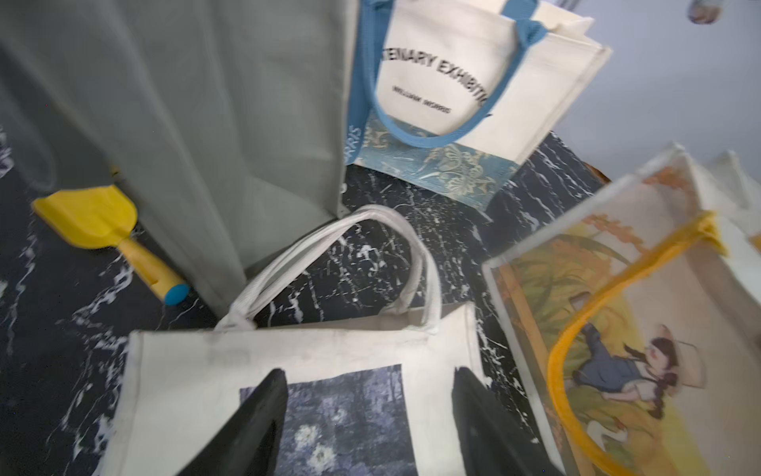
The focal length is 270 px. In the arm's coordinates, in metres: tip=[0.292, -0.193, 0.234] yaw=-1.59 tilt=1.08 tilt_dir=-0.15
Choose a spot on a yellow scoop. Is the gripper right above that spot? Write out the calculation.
Yellow scoop: at (94, 219)
Going straight down, the gripper lands at: (324, 410)
Gap right in the picture ≈ -0.278 m
Gap up in the picture ≈ 0.173 m
Picture right, in the arm's axes = (cos(yaw), sin(yaw)) = (cos(-1.59), sin(-1.59)) = (-0.019, -1.000)
Picture up, in the arm's axes = (-sin(yaw), cos(yaw)) = (1.000, -0.019)
Move = gap right * picture right + gap up * picture up = -0.278 * (-0.019, -1.000) + 0.173 * (1.000, -0.019) = (0.178, 0.275) m
Target = tip + move = (0.292, -0.193) + (0.178, 0.275) = (0.470, 0.082) m
Length of the move = sqrt(0.178^2 + 0.275^2) = 0.328 m
Lined up (within 0.02 m)? 0.328 >= 0.02, so no
